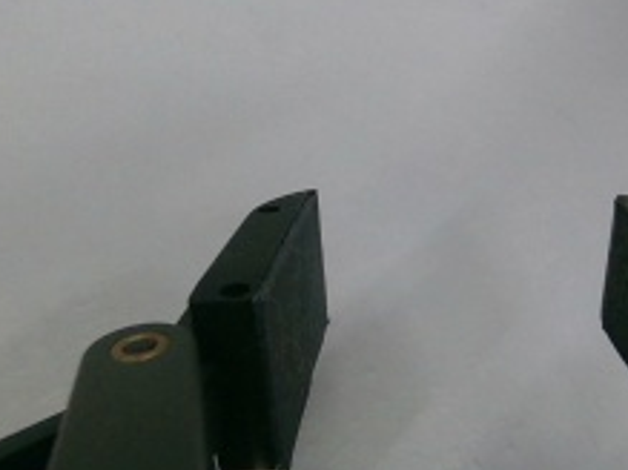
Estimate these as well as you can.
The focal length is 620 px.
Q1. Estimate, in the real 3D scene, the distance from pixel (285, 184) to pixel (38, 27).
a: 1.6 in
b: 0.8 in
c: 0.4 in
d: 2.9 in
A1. d: 2.9 in

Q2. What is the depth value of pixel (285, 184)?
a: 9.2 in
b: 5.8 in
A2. b: 5.8 in

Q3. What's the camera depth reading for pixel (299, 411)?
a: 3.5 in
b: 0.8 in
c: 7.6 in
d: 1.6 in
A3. a: 3.5 in

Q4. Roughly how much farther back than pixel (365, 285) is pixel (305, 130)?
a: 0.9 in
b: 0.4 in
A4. a: 0.9 in

